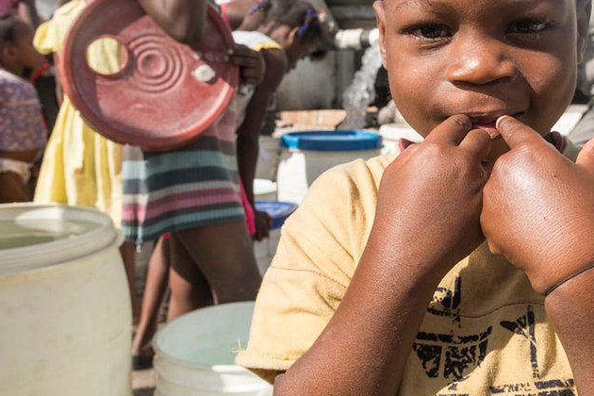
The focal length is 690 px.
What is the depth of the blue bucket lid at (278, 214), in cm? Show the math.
Opposite edges: (255, 207), (297, 207)
Physical size ≈ 18.0 cm
Apparent size = 297 - 255 = 42 px
Distance from the camera = focal length × physical size / apparent size = 690 × 18.0 / 42 = 295.7 cm
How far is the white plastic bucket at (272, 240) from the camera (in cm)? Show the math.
Opposite edges: (293, 203), (261, 274)
Physical size ≈ 32.3 cm
Apparent size = √((293 - 261)² + (274 - 203)²) = 78 px
Distance from the camera = focal length × physical size / apparent size = 690 × 32.3 / 78 = 285.7 cm
